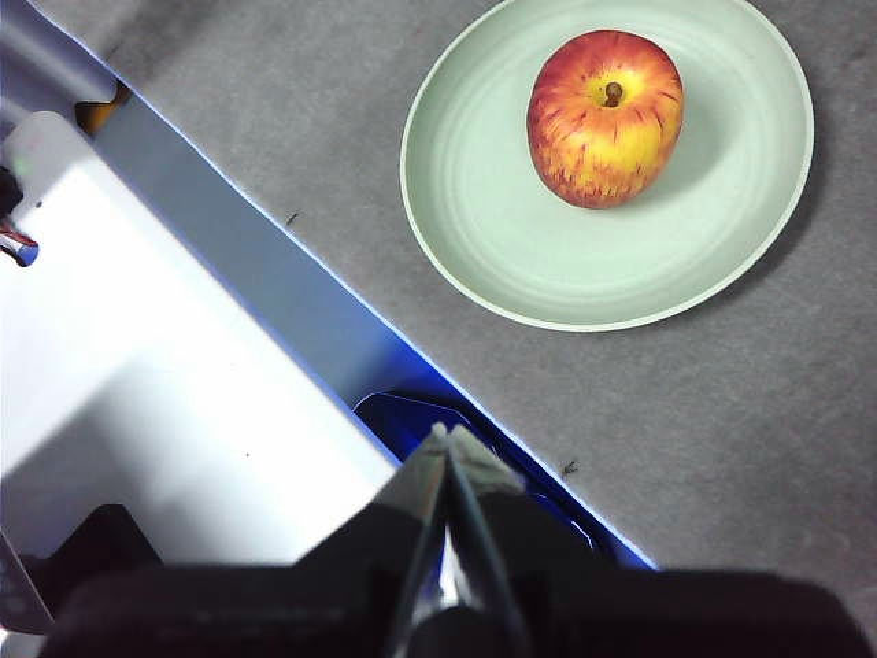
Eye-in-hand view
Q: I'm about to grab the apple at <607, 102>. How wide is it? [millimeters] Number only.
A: 66
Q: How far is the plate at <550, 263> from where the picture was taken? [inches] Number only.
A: 12.7
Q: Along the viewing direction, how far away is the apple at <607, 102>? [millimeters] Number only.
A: 269
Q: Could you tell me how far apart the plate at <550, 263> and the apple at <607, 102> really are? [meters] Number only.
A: 0.085
